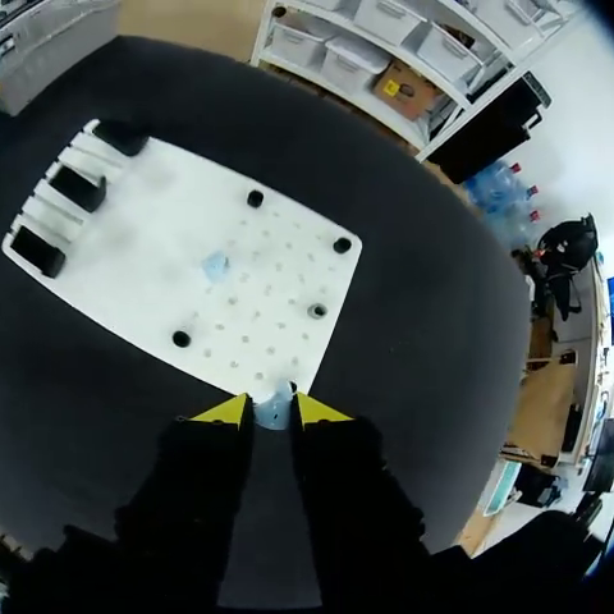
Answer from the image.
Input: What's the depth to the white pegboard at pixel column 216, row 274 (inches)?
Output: About 7.4 in
